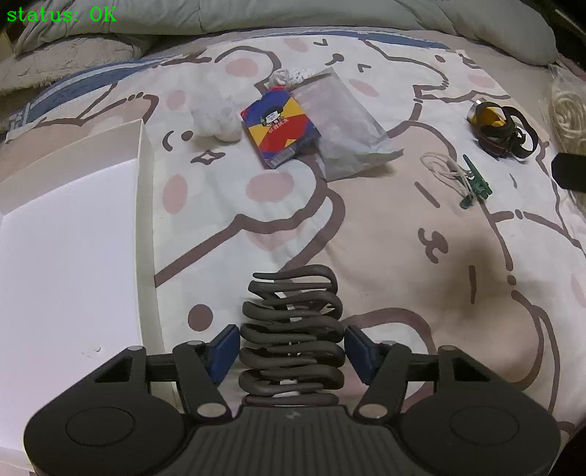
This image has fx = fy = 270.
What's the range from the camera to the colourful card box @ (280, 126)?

24.9 centimetres

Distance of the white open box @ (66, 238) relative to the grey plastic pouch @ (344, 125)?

31.6 centimetres

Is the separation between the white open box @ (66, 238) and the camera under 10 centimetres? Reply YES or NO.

NO

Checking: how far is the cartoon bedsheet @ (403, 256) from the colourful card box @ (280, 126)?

17.2 centimetres

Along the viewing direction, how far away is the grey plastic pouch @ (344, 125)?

24.7 centimetres

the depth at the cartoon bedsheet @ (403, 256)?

22.1 centimetres

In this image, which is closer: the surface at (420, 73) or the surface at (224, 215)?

The surface at (224, 215)

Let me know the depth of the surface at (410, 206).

24.1 centimetres

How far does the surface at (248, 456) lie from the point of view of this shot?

4.6 centimetres

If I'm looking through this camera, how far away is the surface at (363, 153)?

24.1 centimetres

